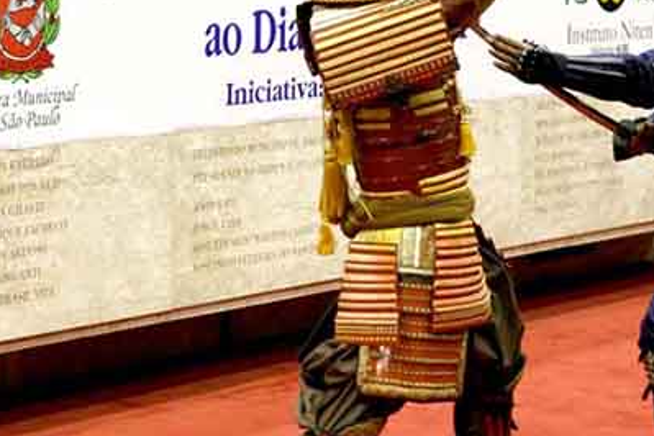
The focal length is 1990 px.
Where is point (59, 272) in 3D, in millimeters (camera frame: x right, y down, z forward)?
(-937, 192, 7012)

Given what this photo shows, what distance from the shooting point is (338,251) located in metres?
7.99

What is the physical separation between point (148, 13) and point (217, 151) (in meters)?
0.61

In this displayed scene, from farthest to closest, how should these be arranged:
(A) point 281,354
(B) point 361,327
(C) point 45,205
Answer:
(A) point 281,354 → (C) point 45,205 → (B) point 361,327

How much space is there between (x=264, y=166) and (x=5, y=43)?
4.25ft

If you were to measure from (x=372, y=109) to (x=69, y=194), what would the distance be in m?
2.04

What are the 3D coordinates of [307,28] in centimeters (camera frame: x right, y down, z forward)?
(-5, -50, 529)

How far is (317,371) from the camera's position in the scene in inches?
210

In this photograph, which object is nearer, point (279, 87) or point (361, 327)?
point (361, 327)

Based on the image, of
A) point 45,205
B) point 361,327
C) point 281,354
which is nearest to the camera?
point 361,327

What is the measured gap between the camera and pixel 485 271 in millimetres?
5502

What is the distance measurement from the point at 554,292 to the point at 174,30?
293 cm

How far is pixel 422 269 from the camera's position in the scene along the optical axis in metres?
5.21

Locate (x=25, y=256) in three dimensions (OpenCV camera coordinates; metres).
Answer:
(-1.04, 0.13, 6.89)

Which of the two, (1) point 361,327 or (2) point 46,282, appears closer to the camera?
(1) point 361,327

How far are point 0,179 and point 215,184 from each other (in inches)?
38.8

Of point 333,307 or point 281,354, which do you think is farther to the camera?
point 281,354

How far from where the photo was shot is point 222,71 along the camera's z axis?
7472mm

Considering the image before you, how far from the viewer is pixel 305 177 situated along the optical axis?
7.83 m

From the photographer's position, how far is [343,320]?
522 centimetres

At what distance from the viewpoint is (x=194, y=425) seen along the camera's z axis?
7083mm

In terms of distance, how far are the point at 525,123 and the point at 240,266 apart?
1.74 meters

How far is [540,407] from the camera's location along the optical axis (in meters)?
7.27
